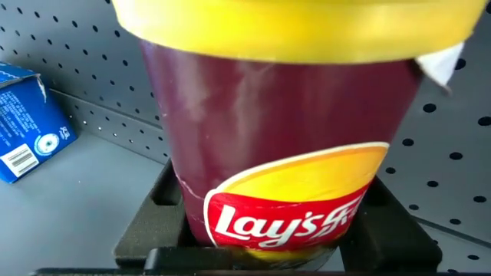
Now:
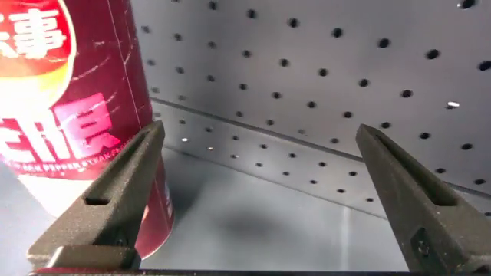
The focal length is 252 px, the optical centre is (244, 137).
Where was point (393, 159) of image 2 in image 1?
on the gripper
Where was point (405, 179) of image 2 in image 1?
on the gripper
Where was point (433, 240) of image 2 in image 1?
on the gripper
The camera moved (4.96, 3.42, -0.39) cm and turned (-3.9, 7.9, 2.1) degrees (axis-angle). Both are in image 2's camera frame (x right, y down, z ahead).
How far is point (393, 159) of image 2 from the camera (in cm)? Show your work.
Match in image 1: it moves with the camera, so can't triangulate
Depth by eye: about 9.6 cm
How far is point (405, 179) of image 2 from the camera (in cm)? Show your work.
Match in image 1: it moves with the camera, so can't triangulate
Depth by eye: about 8.7 cm
